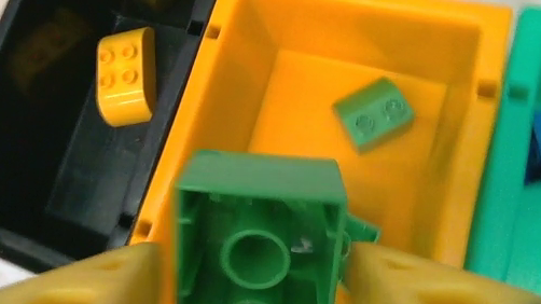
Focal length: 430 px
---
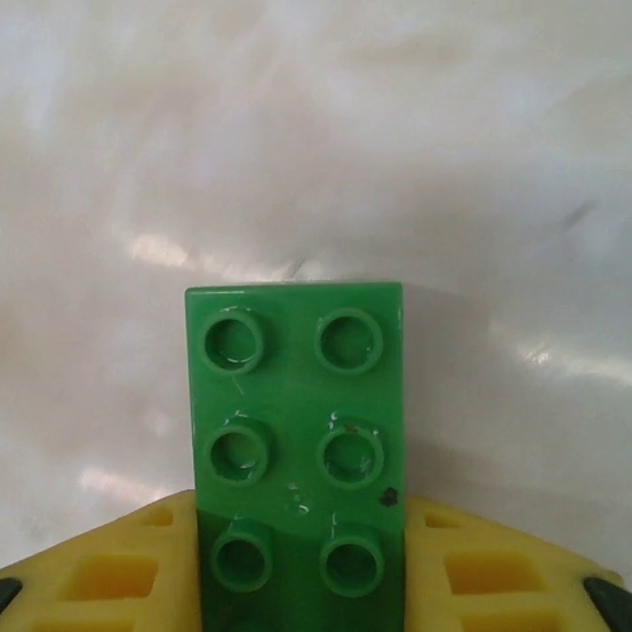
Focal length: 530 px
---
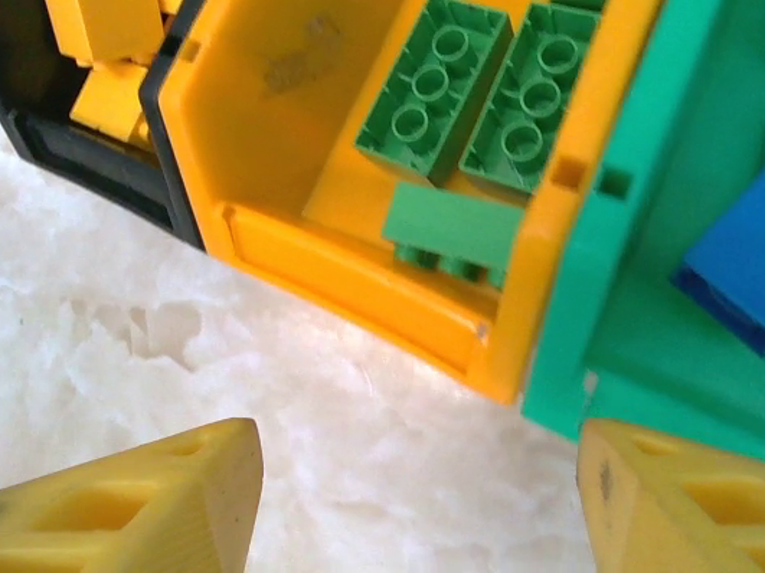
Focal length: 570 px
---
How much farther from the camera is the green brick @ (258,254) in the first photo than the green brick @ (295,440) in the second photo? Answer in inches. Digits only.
1.0
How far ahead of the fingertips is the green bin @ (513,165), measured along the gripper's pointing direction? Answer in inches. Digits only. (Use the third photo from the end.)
2.0
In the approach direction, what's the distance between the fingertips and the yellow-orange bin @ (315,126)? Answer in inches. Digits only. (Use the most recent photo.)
5.6
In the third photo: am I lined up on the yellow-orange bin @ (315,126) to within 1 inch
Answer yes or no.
no
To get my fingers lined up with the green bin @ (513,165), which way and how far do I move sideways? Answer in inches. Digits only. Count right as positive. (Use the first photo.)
3.5
